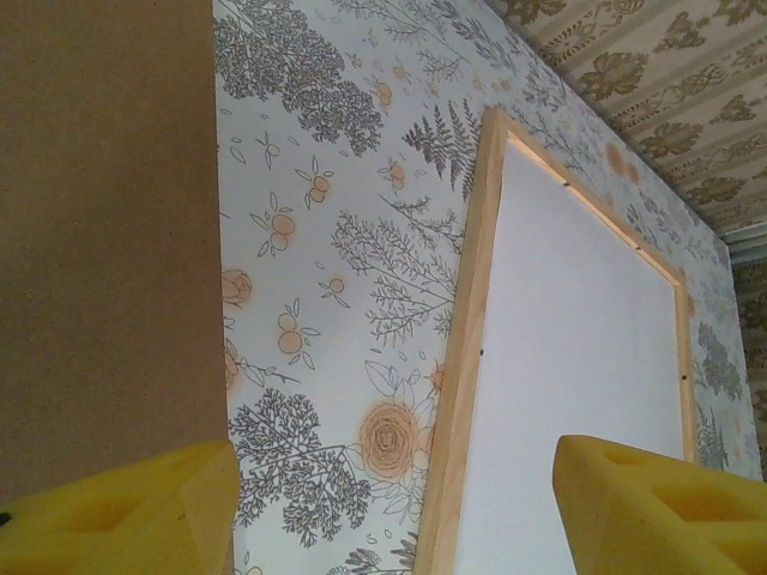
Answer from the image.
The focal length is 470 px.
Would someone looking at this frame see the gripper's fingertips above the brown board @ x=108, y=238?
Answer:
no
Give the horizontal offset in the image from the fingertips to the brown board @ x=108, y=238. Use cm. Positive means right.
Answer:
-12
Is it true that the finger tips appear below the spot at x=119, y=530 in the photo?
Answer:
no
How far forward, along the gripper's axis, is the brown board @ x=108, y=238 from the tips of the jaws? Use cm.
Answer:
11
